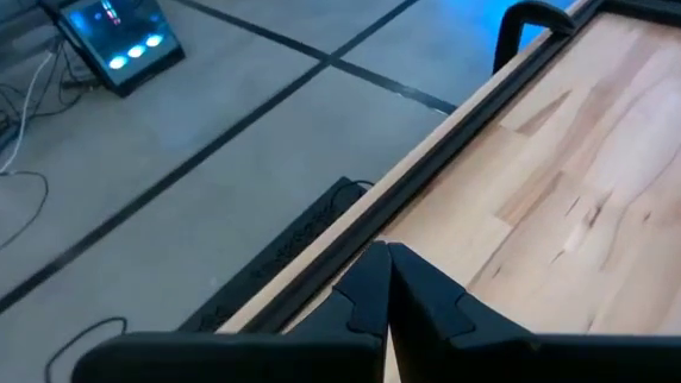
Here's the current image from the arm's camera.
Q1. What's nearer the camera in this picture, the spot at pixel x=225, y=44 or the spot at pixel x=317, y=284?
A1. The spot at pixel x=317, y=284

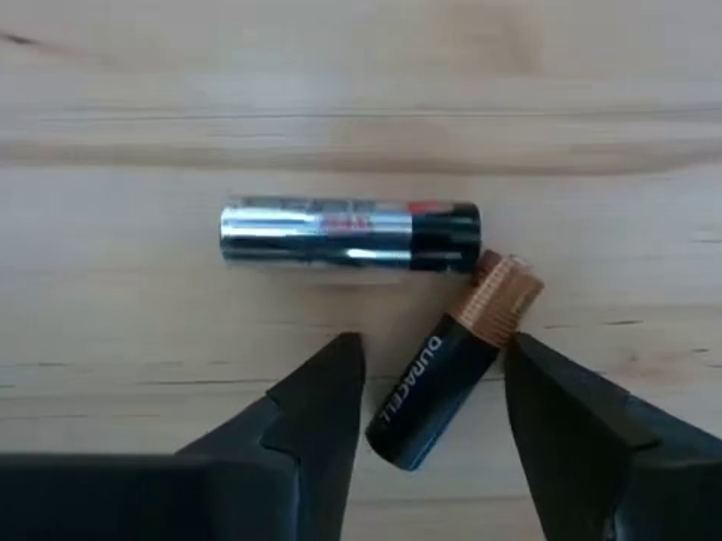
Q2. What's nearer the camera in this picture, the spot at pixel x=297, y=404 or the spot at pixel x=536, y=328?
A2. The spot at pixel x=297, y=404

